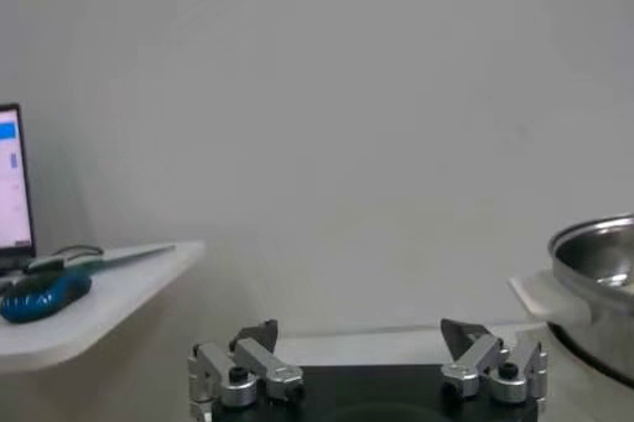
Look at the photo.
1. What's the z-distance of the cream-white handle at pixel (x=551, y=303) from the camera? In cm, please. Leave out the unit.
34
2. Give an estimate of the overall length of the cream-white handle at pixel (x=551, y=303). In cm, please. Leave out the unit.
7
